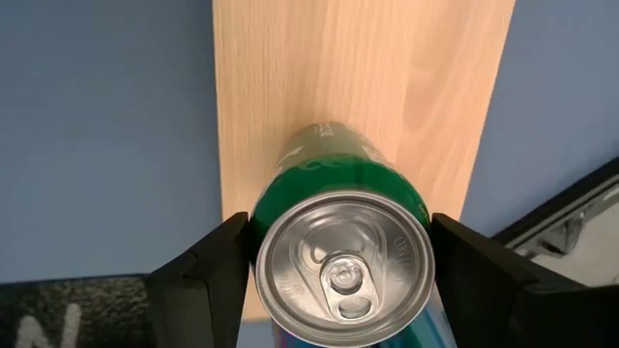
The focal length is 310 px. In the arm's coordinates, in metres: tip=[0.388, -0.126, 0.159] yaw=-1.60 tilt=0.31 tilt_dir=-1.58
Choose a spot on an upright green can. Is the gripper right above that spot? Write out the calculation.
Upright green can: pixel (340, 241)
Where the gripper would land: (342, 228)
Error right in the picture ≈ -0.008 m
Error up in the picture ≈ 0.007 m, after correcting for the viewing angle (in raw pixels, the point is below the landing spot)
Picture right, in the arm's axes = (cos(yaw), sin(yaw)) = (cos(-1.60), sin(-1.60)) = (-0.029, -1.000)
Picture up, in the arm's axes = (-sin(yaw), cos(yaw)) = (1.000, -0.029)
Move = error right × picture right + error up × picture up = -0.008 × (-0.029, -1.000) + 0.007 × (1.000, -0.029) = (0.007, 0.008) m
Goal = tip + move = (0.388, -0.126) + (0.007, 0.008) = (0.395, -0.118) m
Distance to move = √(0.007² + 0.008²) = 0.011 m
Lined up (within 0.02 m)? 0.011 < 0.02, so yes
